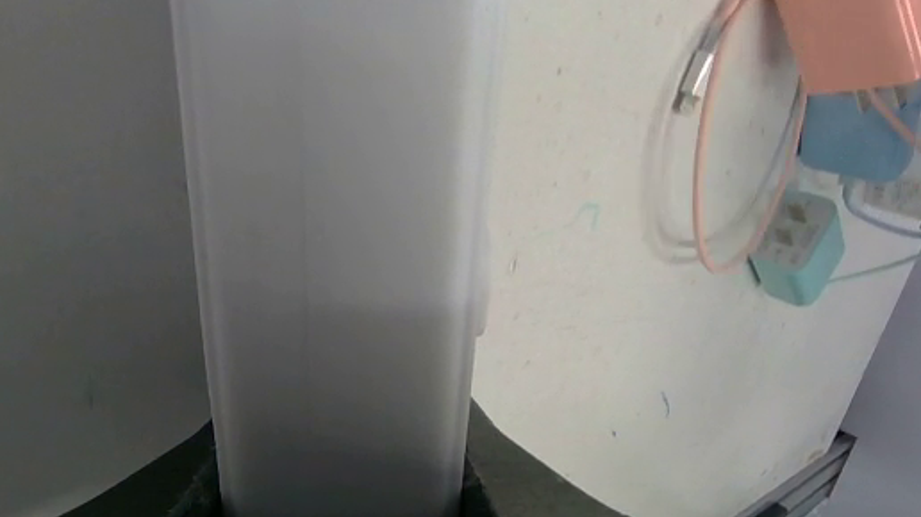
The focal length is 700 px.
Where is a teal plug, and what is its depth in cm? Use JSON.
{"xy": [800, 252], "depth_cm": 31.9}
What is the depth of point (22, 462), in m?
0.128
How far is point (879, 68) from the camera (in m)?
0.239
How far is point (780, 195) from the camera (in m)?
0.327
